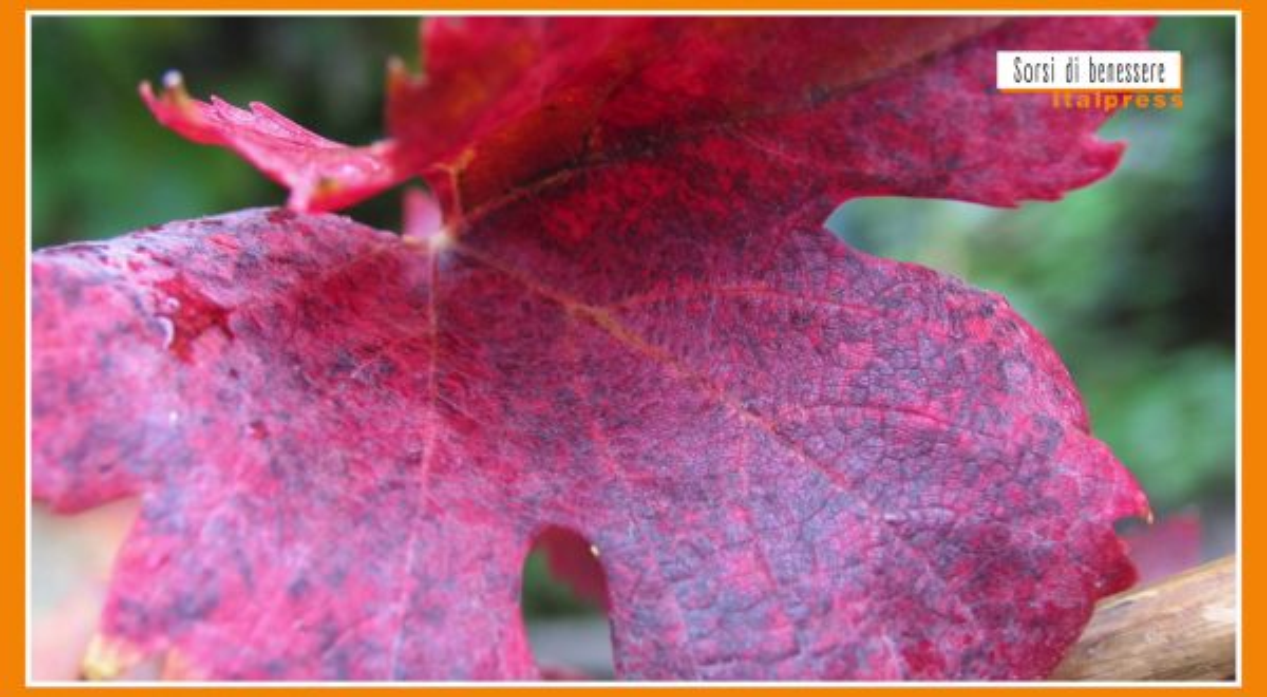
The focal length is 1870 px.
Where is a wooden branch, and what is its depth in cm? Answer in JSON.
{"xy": [1162, 630], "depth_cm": 20.5}
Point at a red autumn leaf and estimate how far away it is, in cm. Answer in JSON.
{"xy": [598, 372], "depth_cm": 20.0}
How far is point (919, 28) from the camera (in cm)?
19.4
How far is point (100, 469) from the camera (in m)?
0.173
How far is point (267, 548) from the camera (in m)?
0.174
